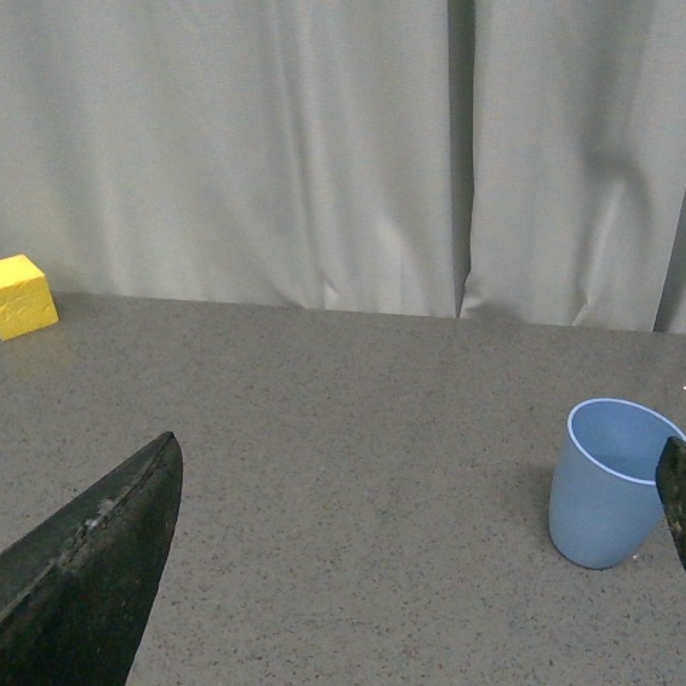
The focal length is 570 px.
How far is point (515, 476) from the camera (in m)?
0.467
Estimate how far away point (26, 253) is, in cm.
67.2
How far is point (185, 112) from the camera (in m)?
0.573
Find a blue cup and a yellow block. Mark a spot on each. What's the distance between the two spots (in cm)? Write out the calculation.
Blue cup: at (608, 483), depth ≈ 33.5 cm
Yellow block: at (12, 296), depth ≈ 59.5 cm
Difference in the image plane ≈ 53.2 cm
Depth difference = 59.5 - 33.5 = 26.0 cm
Total distance = √(difference in the image plane² + depth difference²) = √(53.2² + 26.0²) = 59.2 cm
